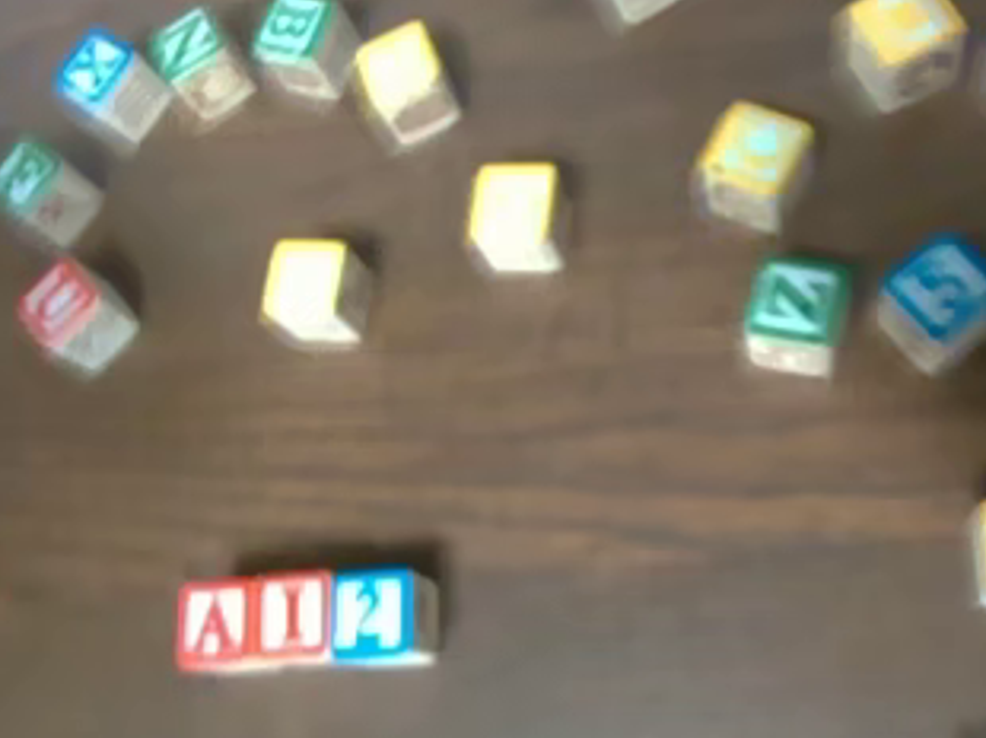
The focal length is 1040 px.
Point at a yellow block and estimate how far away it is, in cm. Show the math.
Position in the image: (908, 20)
Edge pixels: (867, 40), (947, 0)
Apparent size = √((947 − 867)² + (40 − 0)²) = 89 px
True size ≈ 3.1 cm
Distance = focal length × true size ÷ apparent size = 1040 × 3.1 ÷ 89 = 36.2 cm
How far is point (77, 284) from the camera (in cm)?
42.2
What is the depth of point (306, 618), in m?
0.366
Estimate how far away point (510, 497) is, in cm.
39.2
